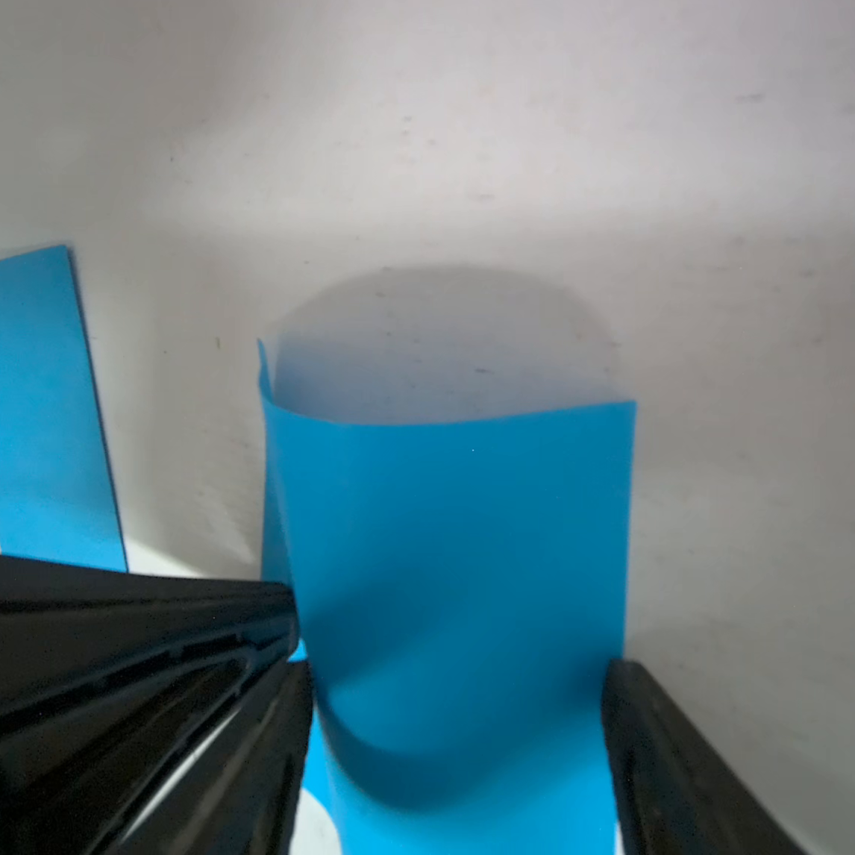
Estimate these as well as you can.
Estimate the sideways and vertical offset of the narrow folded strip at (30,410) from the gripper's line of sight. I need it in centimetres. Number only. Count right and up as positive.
-14.5, +0.9
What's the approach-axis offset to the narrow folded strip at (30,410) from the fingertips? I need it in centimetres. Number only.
9.0
